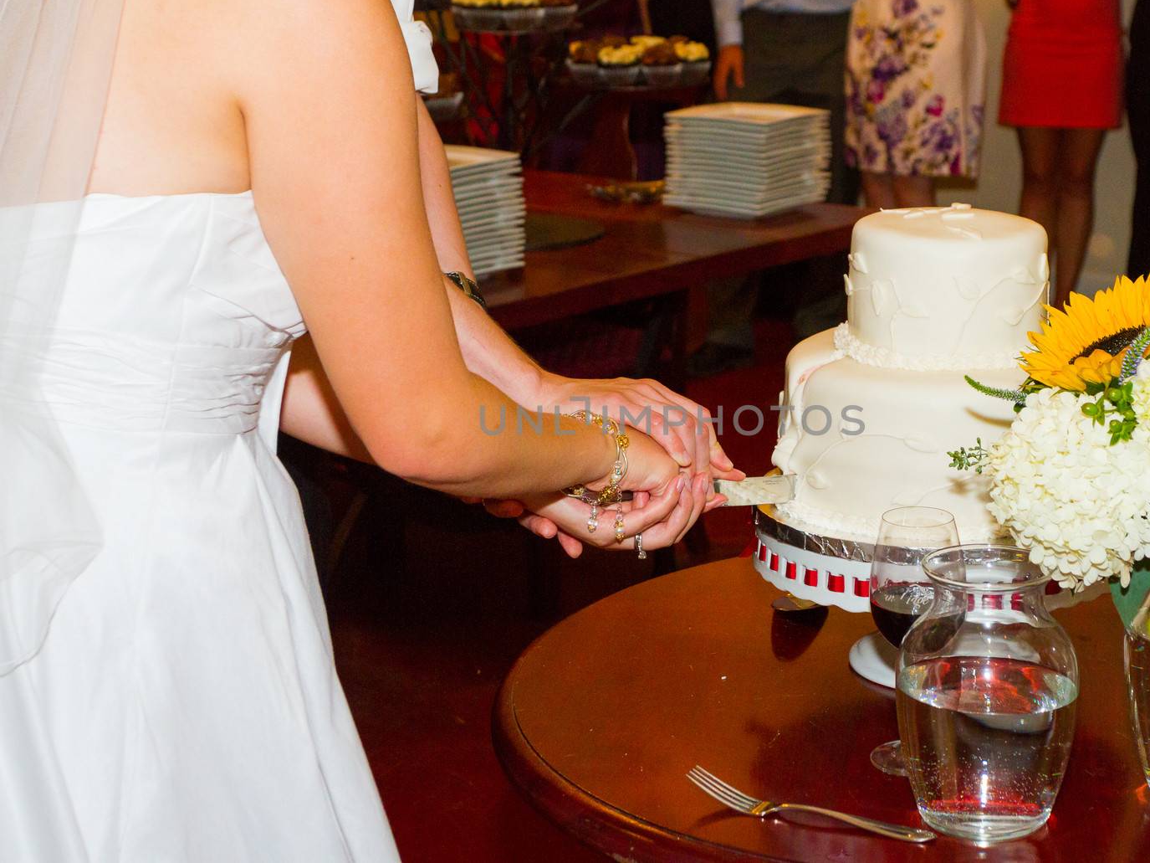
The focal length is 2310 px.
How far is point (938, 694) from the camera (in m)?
1.535
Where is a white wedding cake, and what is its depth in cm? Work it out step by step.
Pixel: (912, 369)
Edges: (829, 535), (987, 211)
Size in pixels = √((987 − 829)² + (535 − 211)²) = 360 px
Real size ≈ 30.5 cm
Depth = focal length × real size ÷ size in pixels = 2310 × 30.5 ÷ 360 = 195.7 cm
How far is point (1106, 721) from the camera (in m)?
1.722
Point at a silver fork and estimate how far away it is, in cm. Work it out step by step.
Pixel: (774, 807)
Edges: (688, 778), (932, 839)
Size in pixels = √((932 − 688)² + (839 − 778)²) = 252 px
Real size ≈ 17.5 cm
Depth = focal length × real size ÷ size in pixels = 2310 × 17.5 ÷ 252 = 160.4 cm
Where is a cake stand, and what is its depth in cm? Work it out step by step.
Pixel: (850, 582)
Edges: (753, 555), (1104, 590)
Size in pixels = √((1104 − 753)² + (590 − 555)²) = 353 px
Real size ≈ 28.3 cm
Depth = focal length × real size ÷ size in pixels = 2310 × 28.3 ÷ 353 = 185.2 cm
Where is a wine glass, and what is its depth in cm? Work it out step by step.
Pixel: (903, 588)
Edges: (882, 769), (914, 507)
Size in pixels = √((914 − 882)² + (769 − 507)²) = 264 px
Real size ≈ 19.1 cm
Depth = focal length × real size ÷ size in pixels = 2310 × 19.1 ÷ 264 = 167.1 cm
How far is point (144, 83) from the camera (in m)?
1.492
